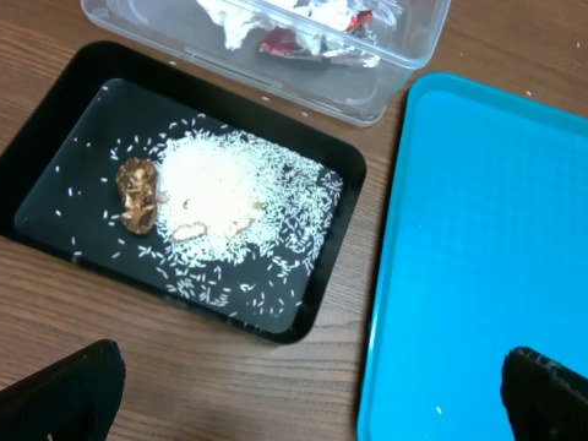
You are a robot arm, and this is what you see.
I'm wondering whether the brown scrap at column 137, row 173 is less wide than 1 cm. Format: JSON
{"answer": false}
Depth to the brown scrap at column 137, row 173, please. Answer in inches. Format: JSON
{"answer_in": 12.8}
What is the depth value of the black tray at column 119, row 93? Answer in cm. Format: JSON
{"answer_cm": 37.0}
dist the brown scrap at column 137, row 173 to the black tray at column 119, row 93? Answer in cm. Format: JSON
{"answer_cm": 9.9}
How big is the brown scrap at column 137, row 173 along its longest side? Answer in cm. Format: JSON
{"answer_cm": 6.2}
